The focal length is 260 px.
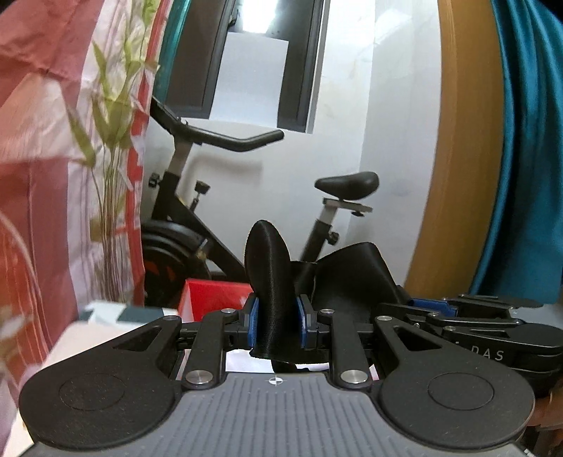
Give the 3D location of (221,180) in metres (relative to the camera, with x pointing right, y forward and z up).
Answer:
(-0.244, 1.124, 0.246)

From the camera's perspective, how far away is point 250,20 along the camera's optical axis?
104.0cm

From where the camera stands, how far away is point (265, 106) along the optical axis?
1187 mm

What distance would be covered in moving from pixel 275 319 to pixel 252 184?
3.530 feet

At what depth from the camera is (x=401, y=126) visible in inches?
34.14

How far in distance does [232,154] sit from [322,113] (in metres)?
0.46

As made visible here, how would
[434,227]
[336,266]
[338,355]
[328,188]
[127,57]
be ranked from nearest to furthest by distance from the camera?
[338,355], [336,266], [127,57], [434,227], [328,188]

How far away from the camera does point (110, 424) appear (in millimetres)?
36

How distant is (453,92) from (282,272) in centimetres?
82.8

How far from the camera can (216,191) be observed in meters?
1.13

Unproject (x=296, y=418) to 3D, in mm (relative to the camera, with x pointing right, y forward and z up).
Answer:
(4, 44, -37)

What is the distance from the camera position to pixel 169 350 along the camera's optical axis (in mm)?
79

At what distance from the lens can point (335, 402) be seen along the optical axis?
0.05m

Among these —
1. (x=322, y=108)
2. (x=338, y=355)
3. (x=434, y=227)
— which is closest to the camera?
(x=338, y=355)

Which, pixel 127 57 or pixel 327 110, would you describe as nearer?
pixel 127 57

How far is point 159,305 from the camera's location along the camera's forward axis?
0.92 meters

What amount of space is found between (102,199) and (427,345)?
61.0 cm

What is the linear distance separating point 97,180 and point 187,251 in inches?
18.50

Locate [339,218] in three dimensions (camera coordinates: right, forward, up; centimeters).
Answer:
(30.8, 127.6, 9.0)

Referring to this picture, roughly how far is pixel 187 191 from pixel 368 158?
83.3 centimetres

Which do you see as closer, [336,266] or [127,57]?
[336,266]

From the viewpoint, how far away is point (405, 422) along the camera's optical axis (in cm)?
3.9

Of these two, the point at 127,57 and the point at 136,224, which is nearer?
the point at 127,57
